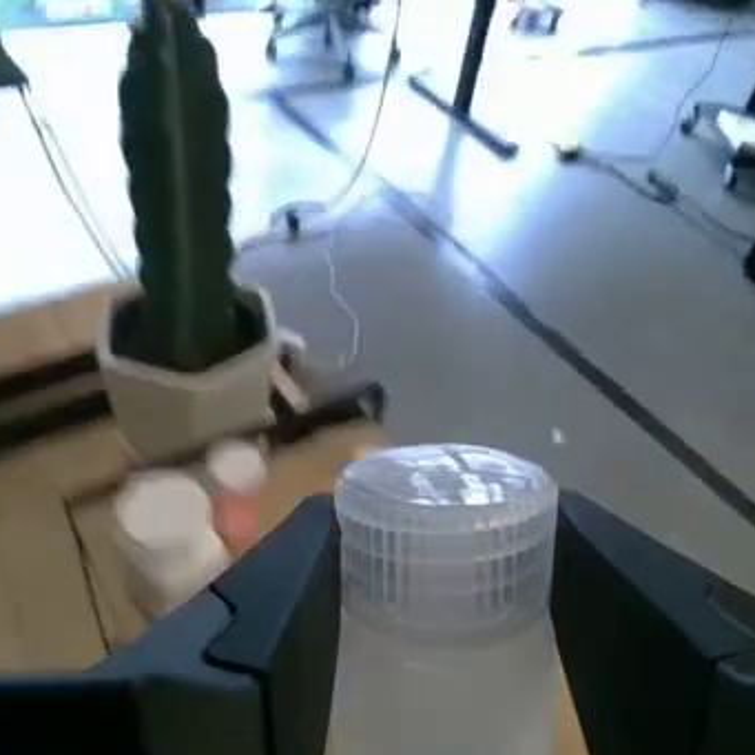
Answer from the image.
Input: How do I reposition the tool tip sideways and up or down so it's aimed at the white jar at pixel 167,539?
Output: Left 0.102 metres, then down 0.107 metres
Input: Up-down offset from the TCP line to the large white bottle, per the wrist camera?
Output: Up 0.009 metres
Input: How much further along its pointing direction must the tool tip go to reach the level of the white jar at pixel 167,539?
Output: 0.170 metres
